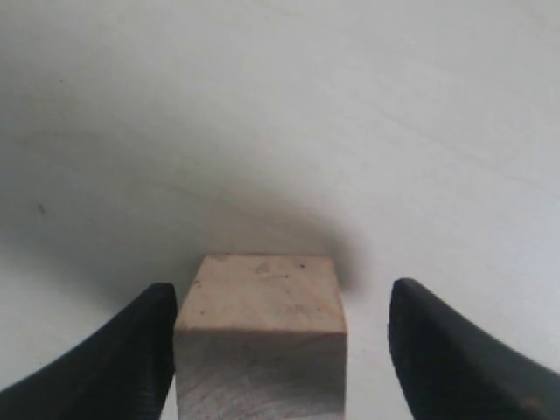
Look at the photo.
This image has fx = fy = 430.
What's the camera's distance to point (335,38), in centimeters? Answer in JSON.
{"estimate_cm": 11.7}

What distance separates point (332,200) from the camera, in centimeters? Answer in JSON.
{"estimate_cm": 12.8}

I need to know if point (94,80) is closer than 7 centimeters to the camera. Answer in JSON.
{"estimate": false}

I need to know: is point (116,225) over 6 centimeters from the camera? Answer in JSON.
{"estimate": true}

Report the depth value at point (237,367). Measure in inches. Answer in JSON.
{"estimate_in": 3.8}

